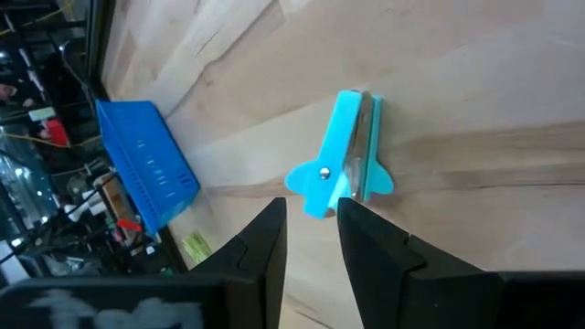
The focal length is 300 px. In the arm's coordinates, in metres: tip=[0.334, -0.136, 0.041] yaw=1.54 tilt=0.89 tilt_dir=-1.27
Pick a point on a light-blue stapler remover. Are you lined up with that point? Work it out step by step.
Light-blue stapler remover: pixel (343, 156)
Going straight down, the gripper lands at: (401, 161)
Gap right in the picture ≈ -0.010 m
Gap up in the picture ≈ 0.011 m
Picture right, in the arm's axes = (cos(yaw), sin(yaw)) = (cos(1.54), sin(1.54)) = (0.031, 1.000)
Picture up, in the arm's axes = (-sin(yaw), cos(yaw)) = (-1.000, 0.031)
Move = gap right × picture right + gap up × picture up = -0.010 × (0.031, 1.000) + 0.011 × (-1.000, 0.031) = (-0.011, -0.010) m
New position = tip + move = (0.334, -0.136) + (-0.011, -0.010) = (0.323, -0.146) m
Length of the move = √((-0.011)² + (-0.010)²) = 0.015 m
Lined up (within 0.02 m)? 0.015 < 0.02, so yes
